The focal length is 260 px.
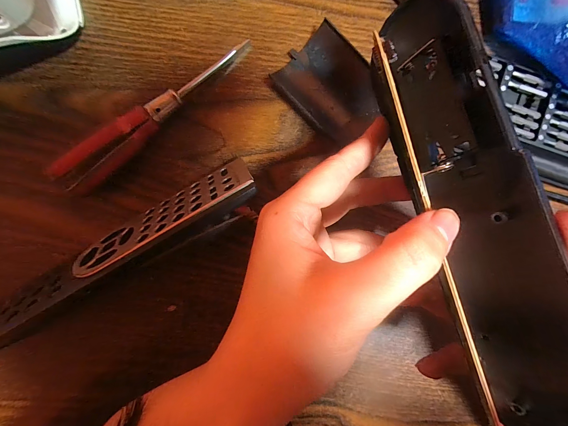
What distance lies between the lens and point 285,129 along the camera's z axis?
17.6 centimetres

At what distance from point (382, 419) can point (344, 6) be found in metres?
0.288

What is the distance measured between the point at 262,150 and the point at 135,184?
8.5 cm

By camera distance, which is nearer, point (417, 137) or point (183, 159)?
point (417, 137)

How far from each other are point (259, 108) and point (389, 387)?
21.5 cm

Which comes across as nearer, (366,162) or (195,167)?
(366,162)

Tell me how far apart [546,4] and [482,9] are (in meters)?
0.033

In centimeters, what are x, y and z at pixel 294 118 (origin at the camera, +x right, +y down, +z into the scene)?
(0.7, -6.4, 17.6)

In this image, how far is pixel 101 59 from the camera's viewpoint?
0.545ft

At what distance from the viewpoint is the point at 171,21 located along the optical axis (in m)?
0.169

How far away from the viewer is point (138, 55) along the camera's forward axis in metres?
0.168

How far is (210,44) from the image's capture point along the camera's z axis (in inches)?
6.70

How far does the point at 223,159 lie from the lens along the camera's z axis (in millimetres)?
173

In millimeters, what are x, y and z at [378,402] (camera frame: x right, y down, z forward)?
(68, 136, 187)

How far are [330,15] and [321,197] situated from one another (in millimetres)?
140

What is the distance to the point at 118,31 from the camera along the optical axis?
0.549 feet

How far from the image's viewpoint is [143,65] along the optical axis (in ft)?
0.552

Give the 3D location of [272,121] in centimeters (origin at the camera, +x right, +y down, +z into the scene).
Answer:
(-0.7, -6.1, 17.5)

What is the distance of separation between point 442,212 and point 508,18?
6.69 inches

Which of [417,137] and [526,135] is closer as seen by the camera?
[417,137]

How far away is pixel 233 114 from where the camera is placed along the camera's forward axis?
0.174m
